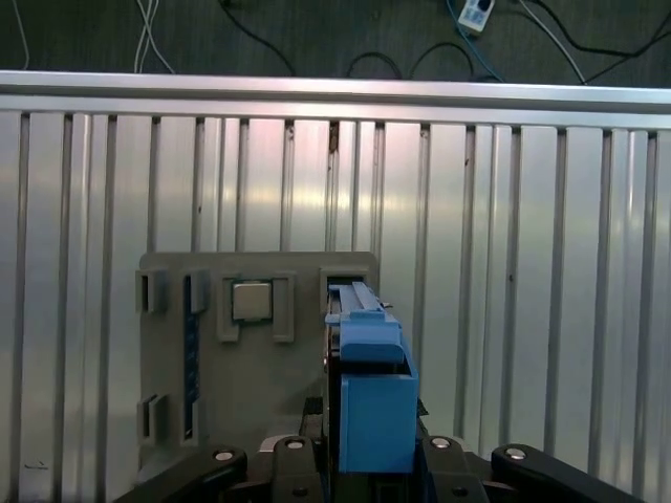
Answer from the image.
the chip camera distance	0.351 meters
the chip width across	0.031 meters
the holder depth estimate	0.360 meters
